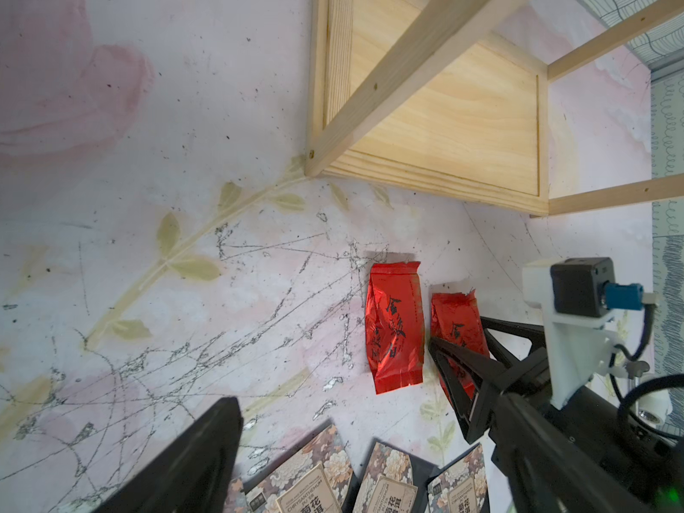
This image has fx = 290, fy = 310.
Measured across, the red tea bag located at column 394, row 319 comes to 53 mm.
By my estimate, the red tea bag located at column 394, row 319 is 242 mm from the camera.
